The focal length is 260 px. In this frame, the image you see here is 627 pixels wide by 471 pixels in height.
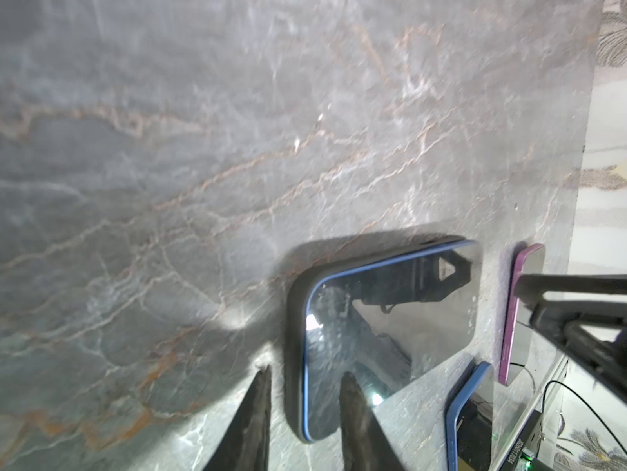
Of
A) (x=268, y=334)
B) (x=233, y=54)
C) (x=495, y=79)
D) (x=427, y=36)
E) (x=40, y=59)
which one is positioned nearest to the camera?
(x=40, y=59)

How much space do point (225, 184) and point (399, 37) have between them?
0.372 feet

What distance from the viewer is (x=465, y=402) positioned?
8.69 inches

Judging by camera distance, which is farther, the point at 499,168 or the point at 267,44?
the point at 499,168

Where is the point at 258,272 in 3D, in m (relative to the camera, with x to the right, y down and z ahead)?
(-0.021, 0.013, 0.101)

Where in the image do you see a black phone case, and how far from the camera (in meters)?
(294, 326), 0.107 meters

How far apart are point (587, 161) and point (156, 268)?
2.250ft

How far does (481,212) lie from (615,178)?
0.457m

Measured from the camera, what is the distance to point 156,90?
0.073 meters

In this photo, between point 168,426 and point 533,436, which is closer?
point 168,426

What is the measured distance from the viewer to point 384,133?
0.133 metres

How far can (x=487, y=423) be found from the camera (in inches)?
10.40

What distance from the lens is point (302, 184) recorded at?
10.7 centimetres

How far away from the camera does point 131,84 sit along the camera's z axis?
69 mm

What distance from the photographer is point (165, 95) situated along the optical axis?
0.244 ft

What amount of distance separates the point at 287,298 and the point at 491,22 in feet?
0.739

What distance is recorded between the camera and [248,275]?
9.8cm

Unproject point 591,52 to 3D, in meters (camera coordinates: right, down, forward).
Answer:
(0.383, -0.236, 0.369)
